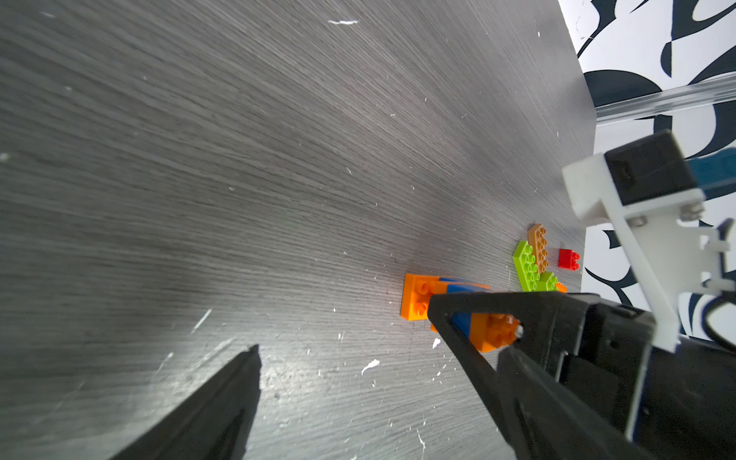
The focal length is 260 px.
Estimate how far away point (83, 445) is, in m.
0.095
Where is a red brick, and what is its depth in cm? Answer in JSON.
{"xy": [568, 258], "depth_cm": 46.6}
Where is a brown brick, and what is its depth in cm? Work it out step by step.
Pixel: (538, 243)
Endpoints: (536, 223), (539, 273)
Span in pixels = √((539 - 536)² + (273 - 223)²) = 50 px
Actual span ≈ 6.9 cm
Depth = focal length × actual span / span in pixels = 260 × 6.9 / 50 = 35.9 cm
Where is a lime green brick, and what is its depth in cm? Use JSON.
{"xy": [532, 269], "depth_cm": 35.0}
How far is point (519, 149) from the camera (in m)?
0.345
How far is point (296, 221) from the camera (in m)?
0.146
